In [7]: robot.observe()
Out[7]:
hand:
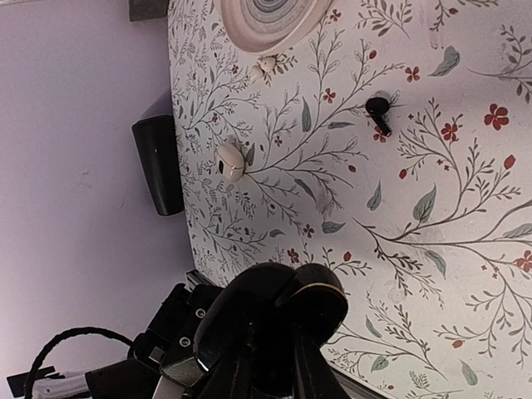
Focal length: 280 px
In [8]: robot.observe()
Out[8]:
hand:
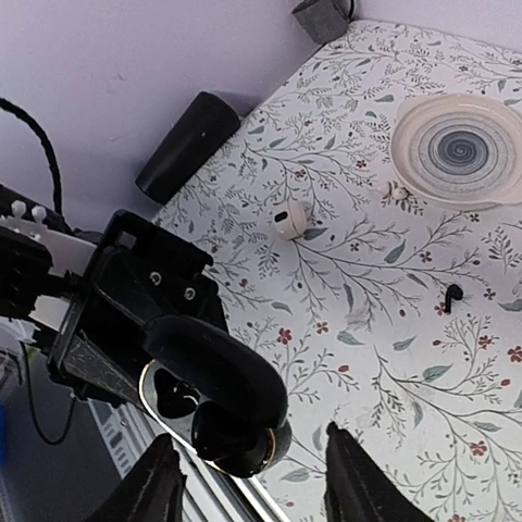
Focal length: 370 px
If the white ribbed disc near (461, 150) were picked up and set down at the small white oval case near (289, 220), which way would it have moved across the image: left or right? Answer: left
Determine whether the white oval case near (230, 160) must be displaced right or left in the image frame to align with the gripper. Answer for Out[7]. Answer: right
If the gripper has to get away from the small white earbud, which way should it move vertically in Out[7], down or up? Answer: down
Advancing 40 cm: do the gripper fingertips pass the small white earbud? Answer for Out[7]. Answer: yes
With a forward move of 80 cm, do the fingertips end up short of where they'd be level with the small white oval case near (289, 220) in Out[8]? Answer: no
